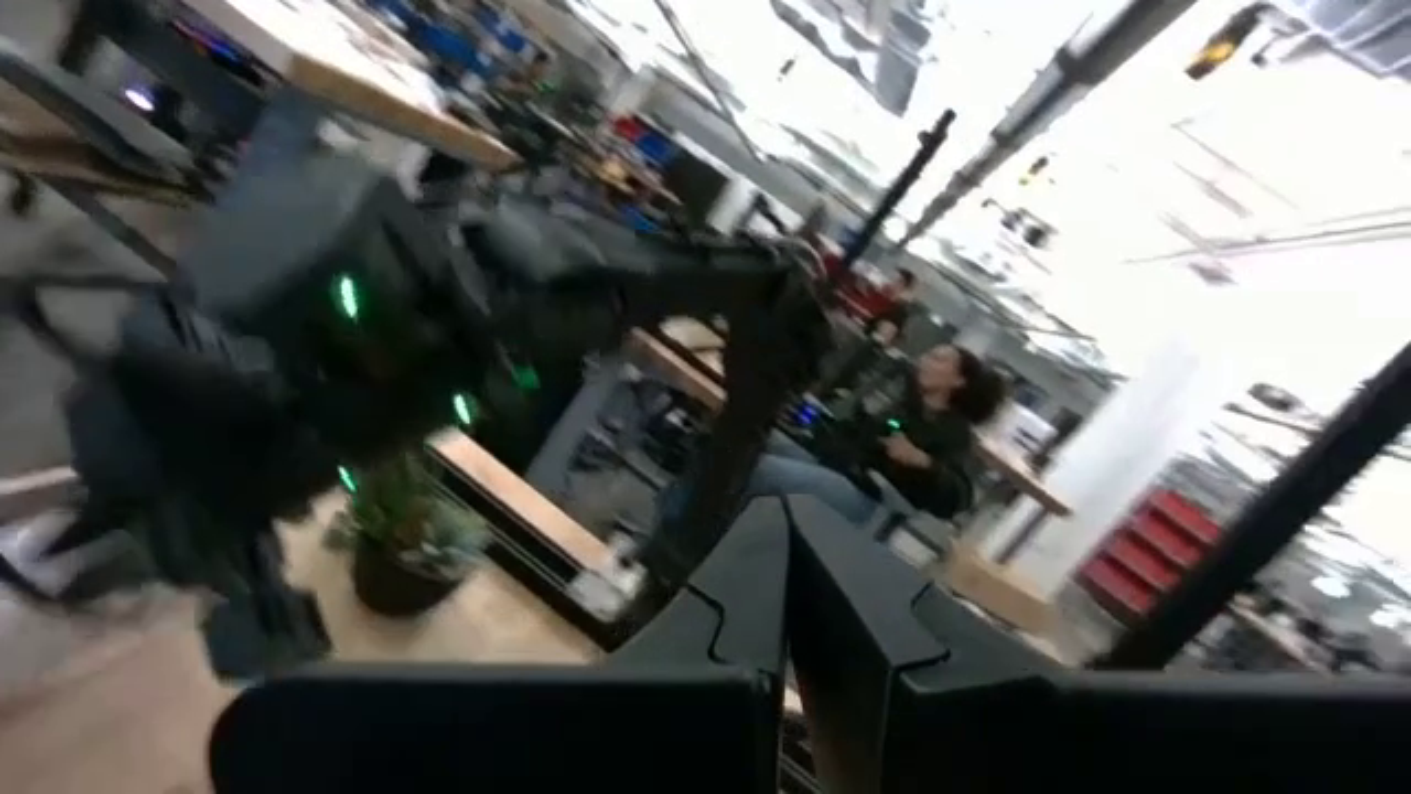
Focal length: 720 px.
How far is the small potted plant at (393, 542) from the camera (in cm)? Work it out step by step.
True span ≈ 10.5 cm
Endpoints: (354, 583), (444, 492)
Span in the image = sqrt((444 - 354)^2 + (583 - 492)^2) = 128 px
Distance = focal length * true span / span in the image = 720 * 10.5 / 128 = 59.1 cm
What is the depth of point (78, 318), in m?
2.150
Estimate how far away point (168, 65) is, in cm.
216.5
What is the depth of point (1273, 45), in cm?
279.0
